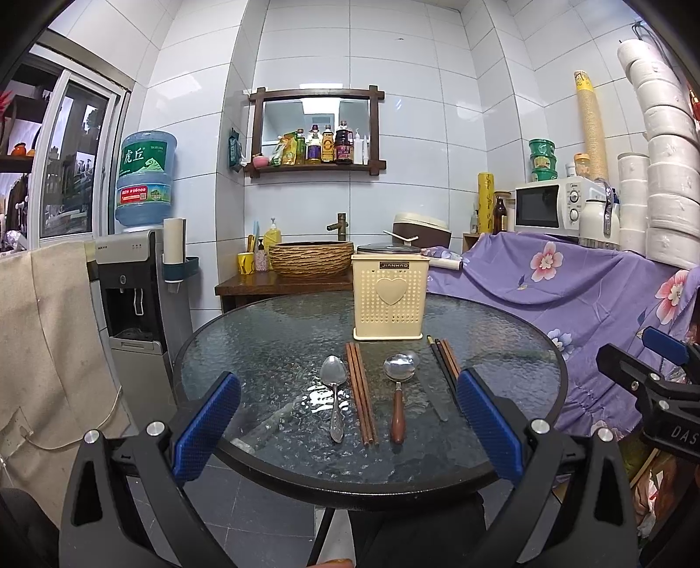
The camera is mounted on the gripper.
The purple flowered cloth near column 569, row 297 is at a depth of 654 millimetres.
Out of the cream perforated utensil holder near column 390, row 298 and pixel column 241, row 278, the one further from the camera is pixel column 241, row 278.
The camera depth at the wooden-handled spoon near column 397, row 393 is 315 millimetres.
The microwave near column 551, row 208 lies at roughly 851 millimetres from the camera.
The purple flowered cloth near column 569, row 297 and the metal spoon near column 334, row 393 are 812 millimetres apart.
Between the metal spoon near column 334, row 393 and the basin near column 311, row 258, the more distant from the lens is the basin.
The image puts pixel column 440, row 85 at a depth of 1274 millimetres.
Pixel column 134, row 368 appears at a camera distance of 815 millimetres.
